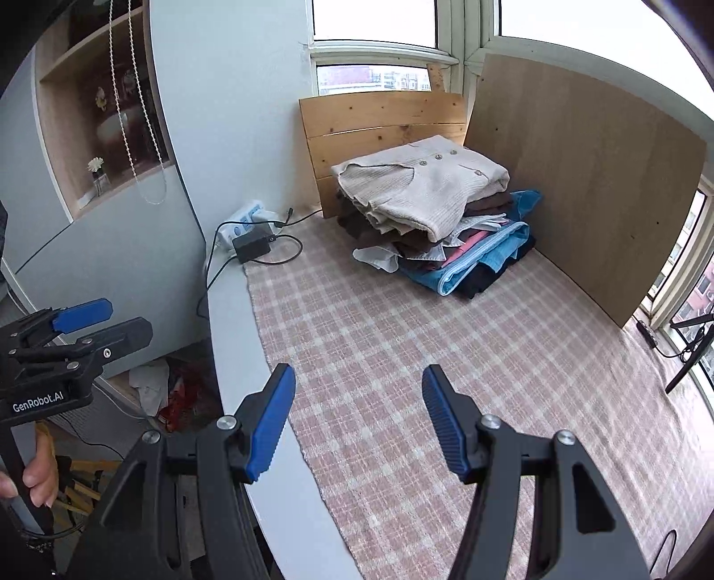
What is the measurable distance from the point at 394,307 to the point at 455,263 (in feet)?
0.357

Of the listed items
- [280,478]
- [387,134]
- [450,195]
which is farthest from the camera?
[387,134]

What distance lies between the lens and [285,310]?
380 millimetres

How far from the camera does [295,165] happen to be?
1.785 feet

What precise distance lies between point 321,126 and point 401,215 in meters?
0.305

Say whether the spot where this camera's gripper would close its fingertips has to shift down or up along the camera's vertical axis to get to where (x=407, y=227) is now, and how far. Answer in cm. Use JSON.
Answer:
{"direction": "up", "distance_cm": 13.2}

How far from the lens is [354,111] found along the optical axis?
48.6cm

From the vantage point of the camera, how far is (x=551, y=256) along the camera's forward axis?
0.446 metres

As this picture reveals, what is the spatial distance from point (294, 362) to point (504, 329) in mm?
286

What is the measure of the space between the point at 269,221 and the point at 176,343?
1.774ft

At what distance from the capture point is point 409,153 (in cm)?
45.6

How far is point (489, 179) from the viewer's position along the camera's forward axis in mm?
370

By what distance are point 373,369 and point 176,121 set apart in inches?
22.13

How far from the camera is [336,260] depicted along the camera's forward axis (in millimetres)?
453

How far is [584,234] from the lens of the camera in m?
0.368

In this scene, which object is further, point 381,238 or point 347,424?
point 381,238

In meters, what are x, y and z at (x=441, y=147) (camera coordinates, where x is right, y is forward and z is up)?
(0.164, 0.456, 0.293)

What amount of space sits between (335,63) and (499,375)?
654 millimetres

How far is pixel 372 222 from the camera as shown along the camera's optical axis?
0.391m

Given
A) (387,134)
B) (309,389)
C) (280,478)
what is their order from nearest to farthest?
(280,478)
(309,389)
(387,134)

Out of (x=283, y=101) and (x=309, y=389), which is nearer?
(x=309, y=389)

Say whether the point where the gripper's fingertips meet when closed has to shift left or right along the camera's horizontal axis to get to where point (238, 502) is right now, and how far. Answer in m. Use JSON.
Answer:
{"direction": "left", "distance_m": 0.028}

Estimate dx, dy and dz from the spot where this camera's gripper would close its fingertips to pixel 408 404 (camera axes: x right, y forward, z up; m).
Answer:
(0.056, 0.153, -0.081)

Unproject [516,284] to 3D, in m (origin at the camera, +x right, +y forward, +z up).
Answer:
(0.268, 0.406, 0.023)

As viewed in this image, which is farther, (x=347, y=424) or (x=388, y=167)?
(x=388, y=167)

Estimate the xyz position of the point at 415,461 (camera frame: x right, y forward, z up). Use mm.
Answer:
(59, 237, -166)

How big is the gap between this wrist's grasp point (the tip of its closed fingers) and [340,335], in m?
0.222
